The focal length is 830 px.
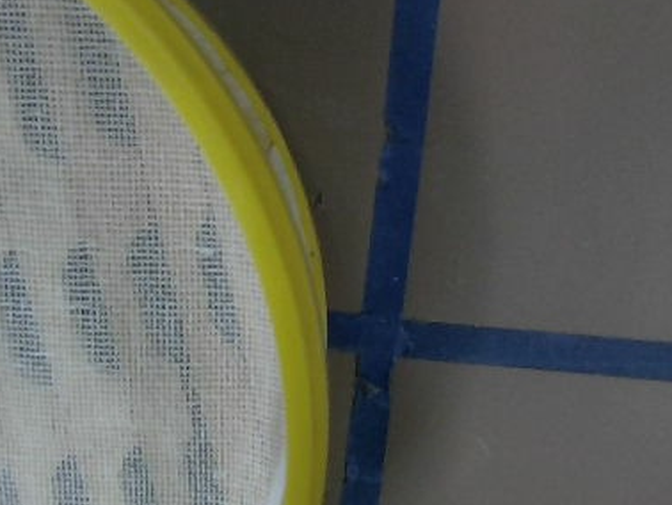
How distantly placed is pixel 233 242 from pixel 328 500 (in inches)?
3.25

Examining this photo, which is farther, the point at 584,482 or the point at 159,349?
the point at 584,482

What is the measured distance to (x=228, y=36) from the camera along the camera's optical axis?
0.620ft

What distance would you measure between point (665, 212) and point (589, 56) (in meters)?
0.041

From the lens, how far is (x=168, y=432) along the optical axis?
0.608ft

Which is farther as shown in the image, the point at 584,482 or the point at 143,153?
the point at 584,482

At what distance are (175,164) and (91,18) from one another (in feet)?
0.107

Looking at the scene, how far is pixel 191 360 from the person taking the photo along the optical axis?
0.181m

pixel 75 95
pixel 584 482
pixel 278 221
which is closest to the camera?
pixel 278 221

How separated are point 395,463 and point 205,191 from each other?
0.297 feet

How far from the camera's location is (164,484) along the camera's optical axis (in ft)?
0.617

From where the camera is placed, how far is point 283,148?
187 millimetres

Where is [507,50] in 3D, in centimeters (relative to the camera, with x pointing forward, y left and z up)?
(19.1, -3.8, 4.5)

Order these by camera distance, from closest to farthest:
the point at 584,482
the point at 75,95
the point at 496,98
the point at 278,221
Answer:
the point at 278,221 → the point at 75,95 → the point at 496,98 → the point at 584,482

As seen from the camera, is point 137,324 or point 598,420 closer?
point 137,324

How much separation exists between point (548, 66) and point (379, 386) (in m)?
0.086

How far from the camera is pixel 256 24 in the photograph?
188mm

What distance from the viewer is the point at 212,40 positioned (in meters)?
0.172

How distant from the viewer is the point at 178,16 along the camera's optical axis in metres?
0.144

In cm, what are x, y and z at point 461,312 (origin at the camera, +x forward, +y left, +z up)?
(20.5, -3.1, -1.5)

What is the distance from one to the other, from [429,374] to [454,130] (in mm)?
60

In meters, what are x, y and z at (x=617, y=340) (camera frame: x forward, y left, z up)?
(0.207, -0.069, -0.022)

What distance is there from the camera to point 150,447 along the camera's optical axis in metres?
0.186
